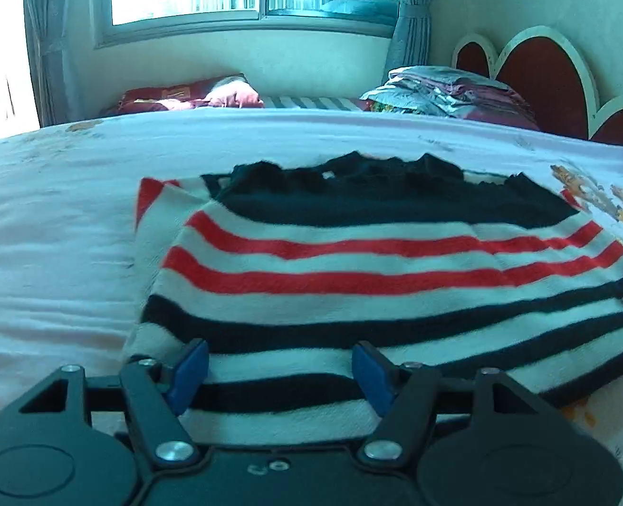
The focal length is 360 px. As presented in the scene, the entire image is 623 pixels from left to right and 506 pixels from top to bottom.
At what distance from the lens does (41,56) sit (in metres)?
1.159

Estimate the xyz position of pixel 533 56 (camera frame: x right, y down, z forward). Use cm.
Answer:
(105.1, -91.0, 121.2)

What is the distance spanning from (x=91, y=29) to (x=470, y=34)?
2.059m

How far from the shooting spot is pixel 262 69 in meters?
1.684

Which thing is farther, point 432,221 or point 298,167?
point 298,167

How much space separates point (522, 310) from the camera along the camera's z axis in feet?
0.632

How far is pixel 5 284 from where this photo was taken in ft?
0.601

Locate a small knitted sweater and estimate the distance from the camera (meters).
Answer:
(360,272), 0.209 meters

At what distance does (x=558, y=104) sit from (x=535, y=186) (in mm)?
1273

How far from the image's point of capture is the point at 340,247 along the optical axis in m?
0.229

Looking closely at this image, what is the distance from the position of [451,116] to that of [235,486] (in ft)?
3.929

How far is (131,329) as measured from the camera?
0.562ft

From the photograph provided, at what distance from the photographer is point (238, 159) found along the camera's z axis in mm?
363

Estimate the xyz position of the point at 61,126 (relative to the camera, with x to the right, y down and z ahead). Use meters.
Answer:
(-0.397, -0.211, 0.440)

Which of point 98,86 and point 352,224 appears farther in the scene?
point 98,86

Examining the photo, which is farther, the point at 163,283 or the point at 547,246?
the point at 547,246

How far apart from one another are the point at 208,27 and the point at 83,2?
27.75 inches

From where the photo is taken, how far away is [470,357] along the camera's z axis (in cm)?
16.8
